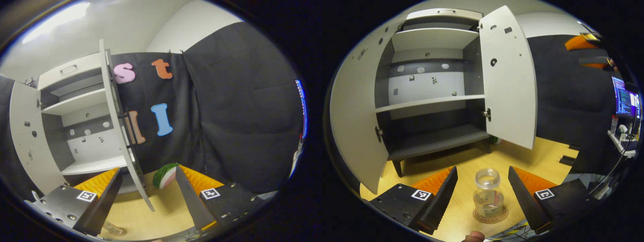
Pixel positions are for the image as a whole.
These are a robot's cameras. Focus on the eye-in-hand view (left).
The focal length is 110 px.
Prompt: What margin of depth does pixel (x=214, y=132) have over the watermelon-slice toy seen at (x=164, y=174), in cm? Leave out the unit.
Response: 29.7

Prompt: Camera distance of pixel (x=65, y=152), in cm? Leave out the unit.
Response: 51.5

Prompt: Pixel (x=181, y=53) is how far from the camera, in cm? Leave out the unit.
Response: 110.8

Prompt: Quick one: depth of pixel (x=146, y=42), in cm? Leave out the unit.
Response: 186.0

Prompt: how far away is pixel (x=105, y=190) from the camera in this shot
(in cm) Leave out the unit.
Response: 7.6

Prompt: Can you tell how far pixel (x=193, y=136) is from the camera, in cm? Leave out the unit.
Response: 108.6

